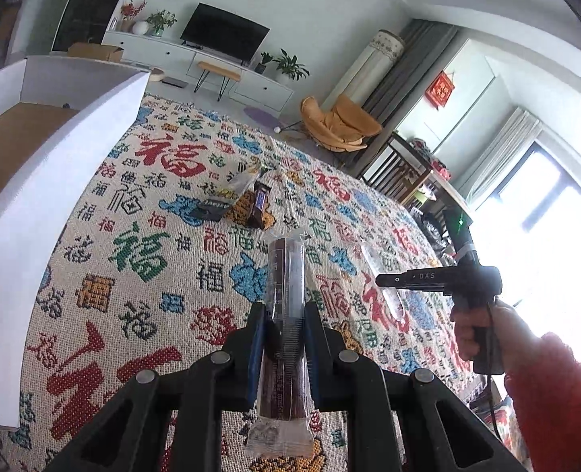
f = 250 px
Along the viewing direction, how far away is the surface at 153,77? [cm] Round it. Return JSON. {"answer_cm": 178}
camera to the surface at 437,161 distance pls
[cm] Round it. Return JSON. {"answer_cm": 255}
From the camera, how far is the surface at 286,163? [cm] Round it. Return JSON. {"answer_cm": 56}
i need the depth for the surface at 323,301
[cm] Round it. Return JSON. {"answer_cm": 32}
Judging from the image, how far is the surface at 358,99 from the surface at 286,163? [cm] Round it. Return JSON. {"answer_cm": 254}
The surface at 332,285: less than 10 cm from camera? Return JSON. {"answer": false}
